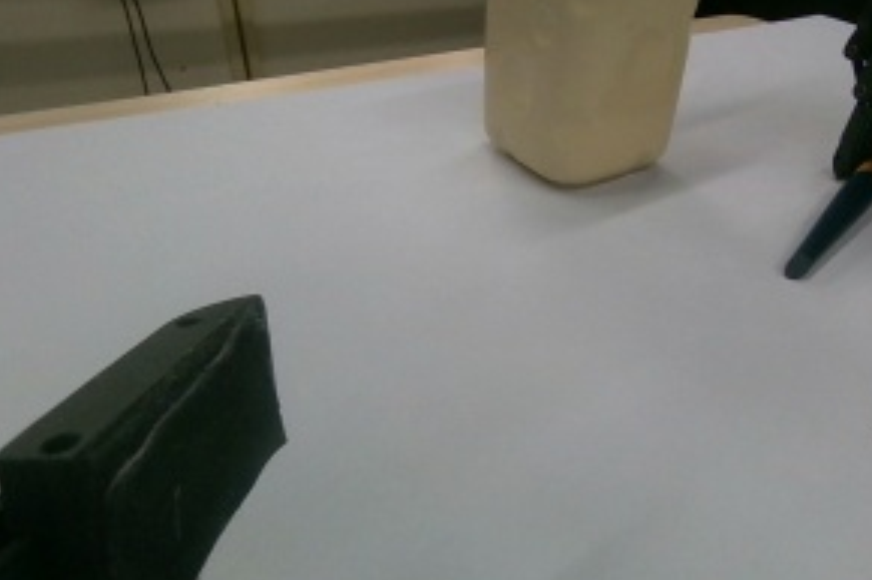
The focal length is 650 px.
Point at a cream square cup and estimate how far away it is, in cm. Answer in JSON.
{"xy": [587, 40], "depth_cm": 28.1}
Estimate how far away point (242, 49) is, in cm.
139.2
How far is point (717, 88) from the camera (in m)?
0.469
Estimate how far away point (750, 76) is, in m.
0.500
